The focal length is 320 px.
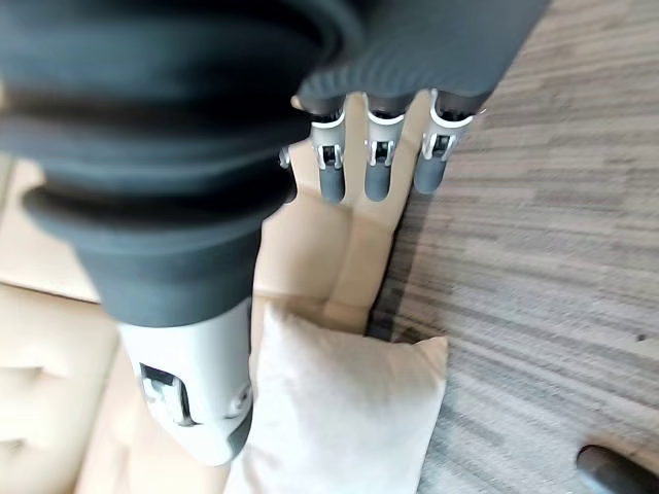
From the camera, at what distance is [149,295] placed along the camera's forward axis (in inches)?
2.14

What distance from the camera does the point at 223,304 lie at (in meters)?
0.06

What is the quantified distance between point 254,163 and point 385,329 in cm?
78.2

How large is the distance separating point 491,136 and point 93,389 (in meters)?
1.19

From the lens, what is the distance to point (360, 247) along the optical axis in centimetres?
66.1

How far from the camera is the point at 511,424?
58.8 centimetres

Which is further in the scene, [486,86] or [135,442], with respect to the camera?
[135,442]

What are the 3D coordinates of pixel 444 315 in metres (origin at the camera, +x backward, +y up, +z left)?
(-0.708, -0.118, -0.281)

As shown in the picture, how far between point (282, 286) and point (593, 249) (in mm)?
539

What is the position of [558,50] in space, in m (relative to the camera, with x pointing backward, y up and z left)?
(-0.650, 0.423, -0.488)

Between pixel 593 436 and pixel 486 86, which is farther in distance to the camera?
pixel 593 436

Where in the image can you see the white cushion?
(340, 422)

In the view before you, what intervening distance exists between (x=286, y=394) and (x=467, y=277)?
1.487 ft

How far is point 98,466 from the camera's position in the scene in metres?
0.81

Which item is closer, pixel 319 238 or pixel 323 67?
pixel 323 67

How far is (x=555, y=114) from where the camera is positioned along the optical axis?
2.089 ft

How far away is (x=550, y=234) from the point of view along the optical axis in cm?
60.9

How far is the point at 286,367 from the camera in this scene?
0.48m
